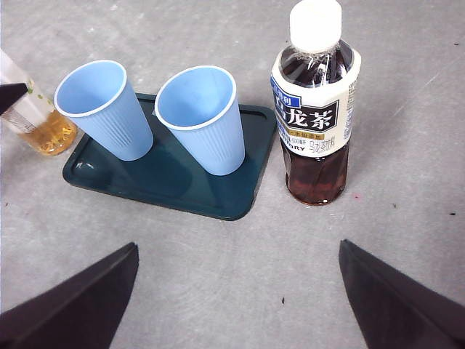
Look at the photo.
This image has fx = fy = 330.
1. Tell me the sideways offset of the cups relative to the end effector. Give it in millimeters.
left 139 mm
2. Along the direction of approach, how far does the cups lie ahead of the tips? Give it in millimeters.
241 mm
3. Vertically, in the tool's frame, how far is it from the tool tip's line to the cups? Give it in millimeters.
up 10 mm
